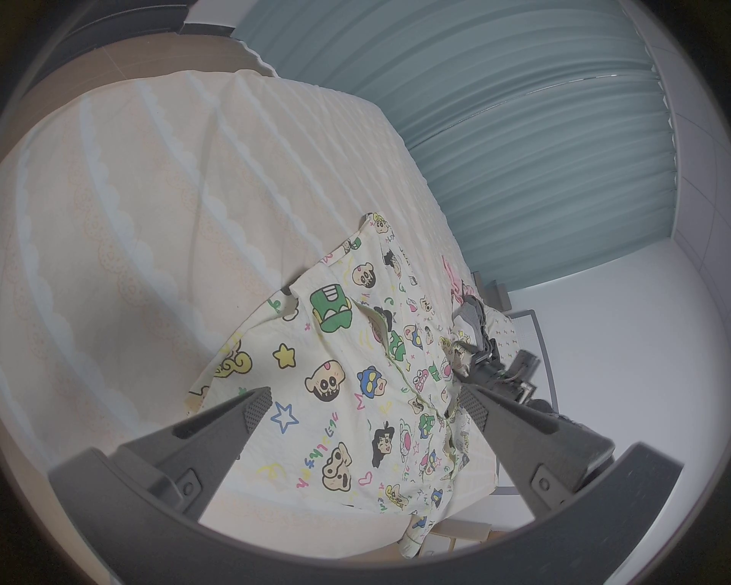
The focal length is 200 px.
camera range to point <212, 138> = 14 centimeters.
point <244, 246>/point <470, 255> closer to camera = Point <244, 246>.
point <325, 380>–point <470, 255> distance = 180 centimeters.
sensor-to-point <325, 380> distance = 18 centimeters.
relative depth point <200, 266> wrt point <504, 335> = -121 centimeters.
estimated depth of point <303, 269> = 20 centimeters.
